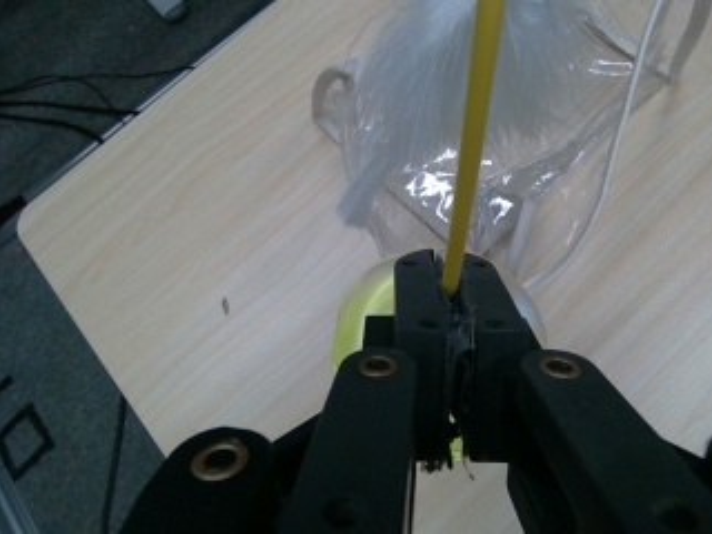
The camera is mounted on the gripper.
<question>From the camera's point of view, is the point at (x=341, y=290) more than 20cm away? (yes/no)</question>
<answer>Yes.</answer>
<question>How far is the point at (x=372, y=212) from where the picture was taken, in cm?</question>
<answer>42.1</answer>
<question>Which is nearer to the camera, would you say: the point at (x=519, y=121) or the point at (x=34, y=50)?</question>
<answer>point at (x=519, y=121)</answer>
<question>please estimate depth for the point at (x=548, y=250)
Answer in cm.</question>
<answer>38.3</answer>
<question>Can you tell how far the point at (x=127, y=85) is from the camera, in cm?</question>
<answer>134.7</answer>
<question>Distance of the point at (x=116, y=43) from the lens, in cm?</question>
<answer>139.2</answer>
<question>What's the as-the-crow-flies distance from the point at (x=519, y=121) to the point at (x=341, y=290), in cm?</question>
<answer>21.5</answer>
